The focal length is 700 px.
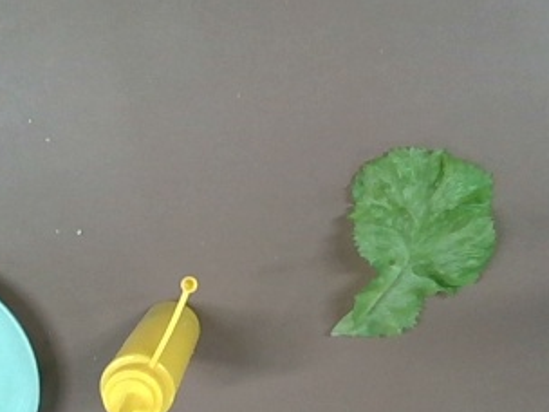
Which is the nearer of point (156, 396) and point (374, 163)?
point (156, 396)

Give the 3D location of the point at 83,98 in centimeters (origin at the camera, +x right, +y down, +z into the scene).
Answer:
(-14.9, -8.3, 55.2)

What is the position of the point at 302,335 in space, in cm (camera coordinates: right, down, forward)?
(2.3, 10.7, 57.1)

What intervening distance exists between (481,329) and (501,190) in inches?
4.49

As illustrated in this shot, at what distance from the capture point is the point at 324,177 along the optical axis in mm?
556

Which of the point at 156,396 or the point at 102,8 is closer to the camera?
the point at 156,396

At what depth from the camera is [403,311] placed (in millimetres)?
556

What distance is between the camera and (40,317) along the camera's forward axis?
57.4cm

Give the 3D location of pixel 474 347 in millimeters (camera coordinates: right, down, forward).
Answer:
(164, 117, 569)

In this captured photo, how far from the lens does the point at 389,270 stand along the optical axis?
1.800 feet

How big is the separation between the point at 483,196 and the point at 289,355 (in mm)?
201

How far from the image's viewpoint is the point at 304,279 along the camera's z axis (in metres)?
0.566

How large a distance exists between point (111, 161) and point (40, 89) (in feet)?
0.255

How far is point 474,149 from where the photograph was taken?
0.550 m

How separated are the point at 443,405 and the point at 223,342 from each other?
0.629ft

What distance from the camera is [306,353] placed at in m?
0.573

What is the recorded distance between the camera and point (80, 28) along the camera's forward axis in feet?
1.789

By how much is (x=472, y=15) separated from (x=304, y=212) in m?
0.195

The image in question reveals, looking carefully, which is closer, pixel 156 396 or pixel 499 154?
pixel 156 396

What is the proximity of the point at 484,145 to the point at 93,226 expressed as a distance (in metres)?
0.317

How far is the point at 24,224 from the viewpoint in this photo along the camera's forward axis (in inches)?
22.24
